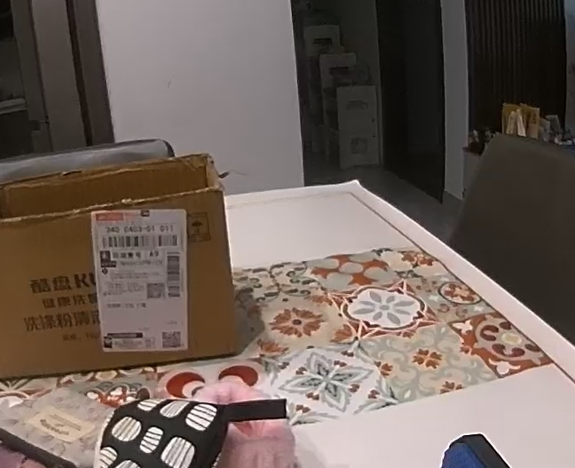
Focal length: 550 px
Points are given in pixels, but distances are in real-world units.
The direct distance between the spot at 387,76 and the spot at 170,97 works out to 235 cm.
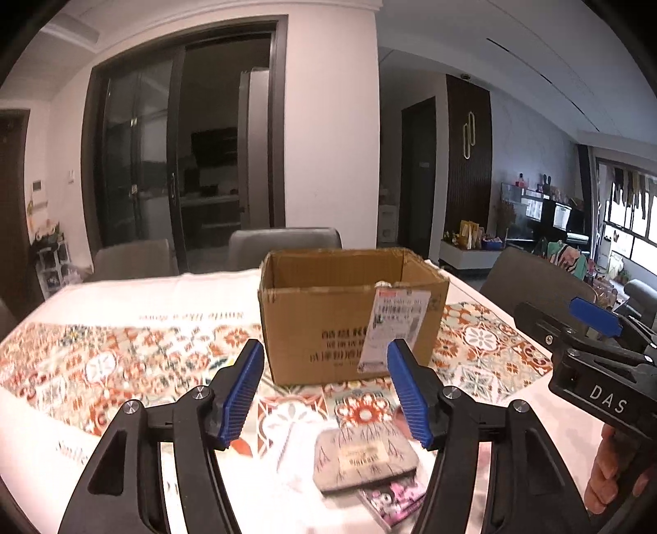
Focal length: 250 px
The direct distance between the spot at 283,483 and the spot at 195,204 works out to 356 cm.
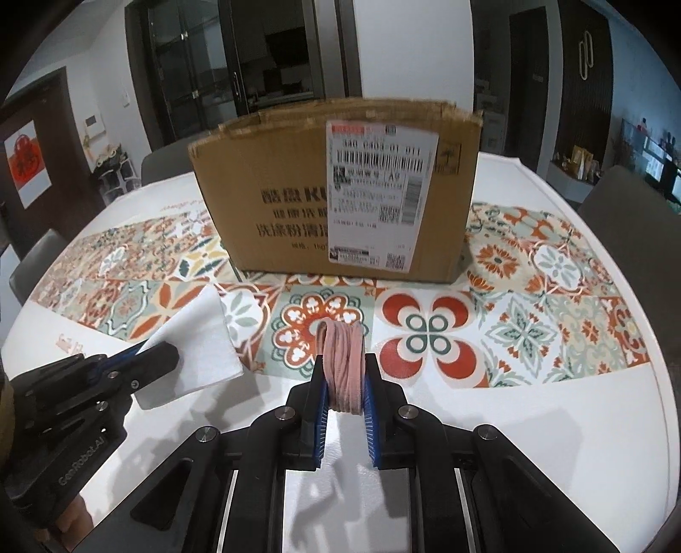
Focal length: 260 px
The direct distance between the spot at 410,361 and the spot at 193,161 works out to 24 cm.
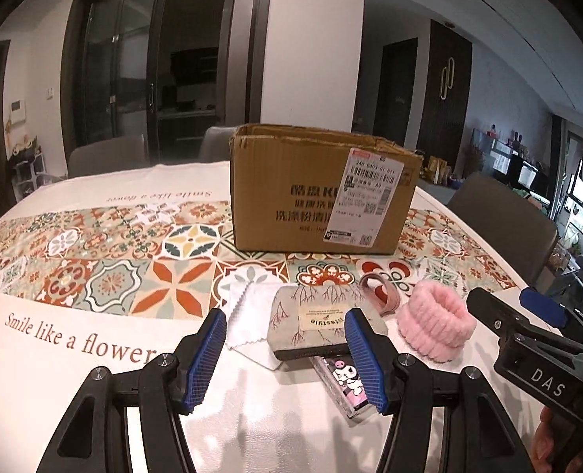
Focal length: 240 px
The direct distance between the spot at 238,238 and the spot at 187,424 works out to 22 cm.
